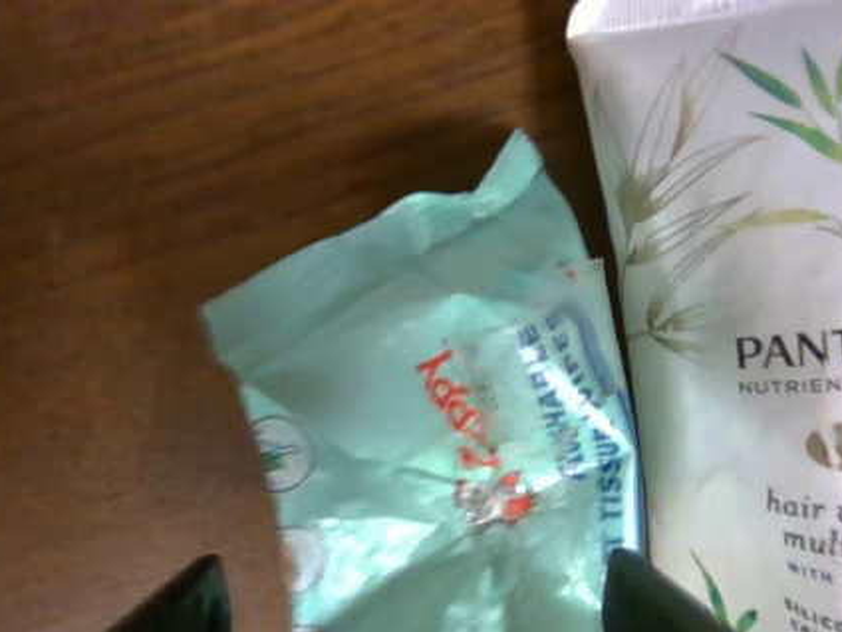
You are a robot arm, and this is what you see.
is the teal packet more right than the gripper fingers
Options: Yes | No
Answer: No
distance gripper fingertips→the Pantene tube?
Options: 4 centimetres | 10 centimetres | 2 centimetres | 6 centimetres
Answer: 10 centimetres
How far should I advance the hand so its fingertips are level with the teal packet in centimetres? No need to be exact.
Answer: 2 centimetres.
To get the teal packet straight ahead of the gripper, up or down in its camera view?
Options: up | down
Answer: up
